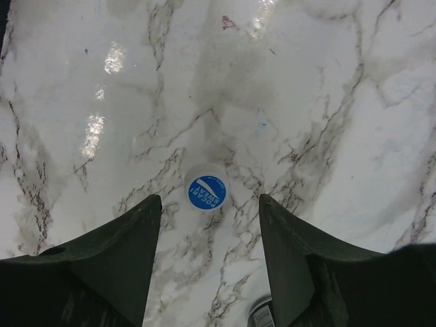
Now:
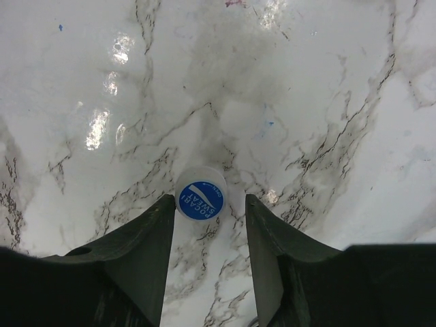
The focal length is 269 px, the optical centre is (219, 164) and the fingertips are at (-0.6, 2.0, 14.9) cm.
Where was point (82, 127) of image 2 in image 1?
[102, 133]
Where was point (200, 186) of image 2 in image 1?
[206, 180]
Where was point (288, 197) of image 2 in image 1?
[281, 187]
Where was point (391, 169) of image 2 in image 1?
[367, 160]
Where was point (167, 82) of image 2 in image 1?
[176, 92]
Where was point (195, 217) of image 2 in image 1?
[202, 207]
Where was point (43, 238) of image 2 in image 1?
[67, 233]
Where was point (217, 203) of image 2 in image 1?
[221, 194]
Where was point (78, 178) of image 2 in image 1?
[98, 178]
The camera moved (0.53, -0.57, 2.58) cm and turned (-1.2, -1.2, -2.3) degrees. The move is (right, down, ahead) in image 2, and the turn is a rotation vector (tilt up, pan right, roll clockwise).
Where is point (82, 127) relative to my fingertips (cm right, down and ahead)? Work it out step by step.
Match in image 1: (102, 133)
Lens distortion: small
Corrected for the turn = (102, 133) rotated by (1.2, 1.2, 2.3) degrees = (110, 123)
Parallax in x = 110 − 82 = 28 px
Pixels from centre = 110 − 219 = -109 px
Depth = (focal length × move right − pixels from centre × move ahead) / parallax = (269 × 0.53 − (-109) × 2.58) / 28 = (142.57 − (-281.22)) / 28 = 423.79 / 28 = 15.1 cm
Right of the camera ≈ -7.8 cm
Down from the camera ≈ -2.2 cm
Offset = (right, down, depth) − fingertips = (-7.8, -2.2, 15.1) − (-0.6, 2.0, 14.9) = (-7.2, -4.2, 0.2) cm
Would the fingertips close on that exact spot? no
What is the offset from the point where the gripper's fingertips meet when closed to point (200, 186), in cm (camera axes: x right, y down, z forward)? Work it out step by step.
Match in image 1: (206, 180)
Lens distortion: small
Corrected for the turn = (206, 180) rotated by (1.2, 1.2, 2.3) degrees = (211, 174)
Parallax in y = 174 − 186 = -12 px
Pixels from centre = 174 − 164 = 10 px
Depth = (focal length × move down − pixels from centre × move ahead) / parallax = (269 × (-0.57) − 10 × 2.58) / (-12) = (-153.33 − 25.8) / (-12) = -179.13 / (-12) = 14.9 cm
Right of the camera = (x − centre x) × depth / focal length = (200 − 219) × 14.9 / 269 = -1.1 cm
Down from the camera = (y − centre y) × depth / focal length = (186 − 164) × 14.9 / 269 = 1.2 cm
Offset = (right, down, depth) − fingertips = (-1.1, 1.2, 14.9) − (-0.6, 2.0, 14.9) = (-0.5, -0.8, 0.0) cm
Would the fingertips close on that exact spot? maybe
